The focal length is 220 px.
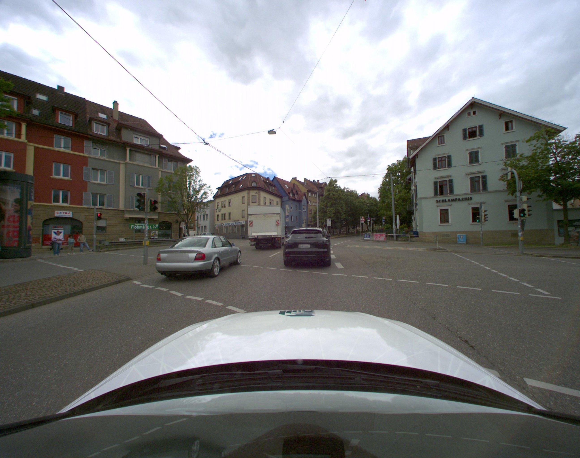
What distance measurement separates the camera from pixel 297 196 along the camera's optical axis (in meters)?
63.9

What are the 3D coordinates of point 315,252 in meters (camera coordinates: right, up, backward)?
(0.80, -0.91, -8.19)

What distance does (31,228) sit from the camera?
12835mm

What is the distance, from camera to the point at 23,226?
1250 centimetres

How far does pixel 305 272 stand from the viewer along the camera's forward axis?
7.74 metres

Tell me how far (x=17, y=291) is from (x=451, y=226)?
3311 cm

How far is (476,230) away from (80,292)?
32.7 m

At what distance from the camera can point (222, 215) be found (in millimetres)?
56616

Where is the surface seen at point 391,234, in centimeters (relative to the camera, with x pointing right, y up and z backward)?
(1230, -84, -2729)

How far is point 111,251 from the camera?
56.0ft

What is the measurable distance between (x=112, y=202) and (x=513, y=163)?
46.7 metres

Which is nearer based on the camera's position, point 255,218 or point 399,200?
point 255,218

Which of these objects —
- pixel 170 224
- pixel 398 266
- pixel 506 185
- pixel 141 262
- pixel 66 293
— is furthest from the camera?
pixel 170 224

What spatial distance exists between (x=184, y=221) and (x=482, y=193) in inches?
1470

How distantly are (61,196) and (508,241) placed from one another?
5160 centimetres

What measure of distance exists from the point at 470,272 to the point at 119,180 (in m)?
38.7

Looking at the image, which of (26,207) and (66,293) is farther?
(26,207)

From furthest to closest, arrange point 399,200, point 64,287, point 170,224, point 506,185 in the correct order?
point 399,200, point 170,224, point 506,185, point 64,287

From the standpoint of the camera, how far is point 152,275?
7.42m

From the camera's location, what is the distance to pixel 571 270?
8030 mm

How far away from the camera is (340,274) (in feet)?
23.7

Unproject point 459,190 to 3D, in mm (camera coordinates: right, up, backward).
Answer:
(19713, 4415, -25920)
